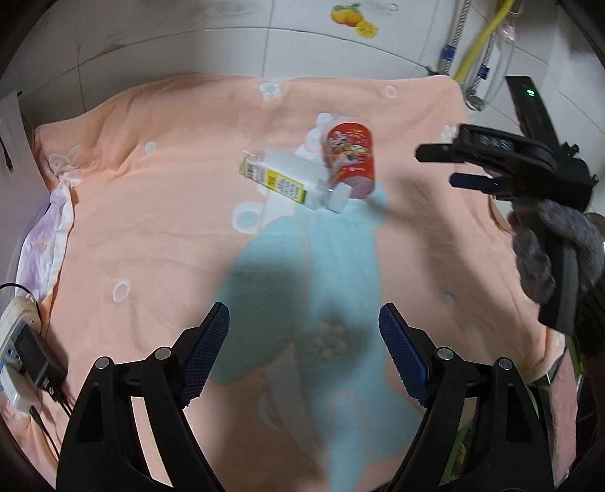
point x=223, y=75 camera depth ... 28.6 centimetres
point x=473, y=257 camera depth ... 31.1 centimetres
point x=483, y=208 camera depth ... 39.2 centimetres
point x=314, y=71 camera depth ... 33.1 centimetres
point x=373, y=386 camera depth ... 18.1 centimetres
